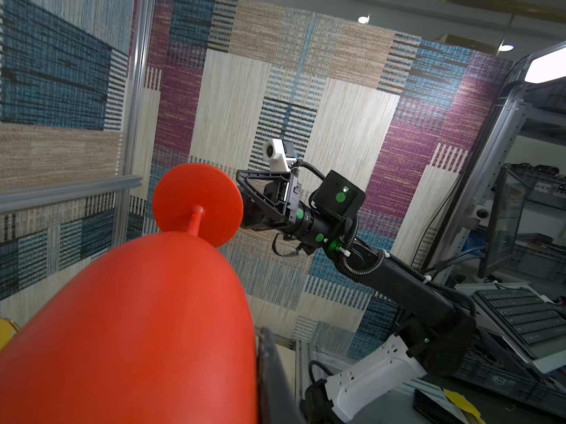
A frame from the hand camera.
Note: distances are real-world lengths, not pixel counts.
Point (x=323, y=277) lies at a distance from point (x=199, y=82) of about 70.3 cm.
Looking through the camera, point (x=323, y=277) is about 81.9 cm away.
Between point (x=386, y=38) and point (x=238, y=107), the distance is 42.3 cm.
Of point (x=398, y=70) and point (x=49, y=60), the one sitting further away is point (x=398, y=70).
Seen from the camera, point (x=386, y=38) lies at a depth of 64.3 cm.
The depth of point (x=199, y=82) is 69.5 cm.
